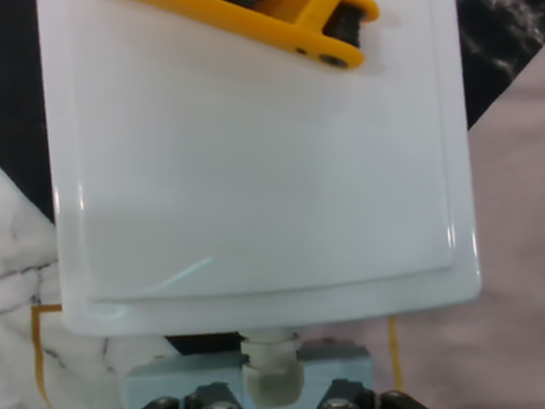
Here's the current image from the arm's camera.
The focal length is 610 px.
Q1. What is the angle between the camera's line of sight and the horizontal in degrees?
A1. approximately 87°

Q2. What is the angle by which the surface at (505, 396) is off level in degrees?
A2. approximately 0°

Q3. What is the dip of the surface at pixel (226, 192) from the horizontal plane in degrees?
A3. approximately 1°

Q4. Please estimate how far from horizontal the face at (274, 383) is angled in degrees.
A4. approximately 13°

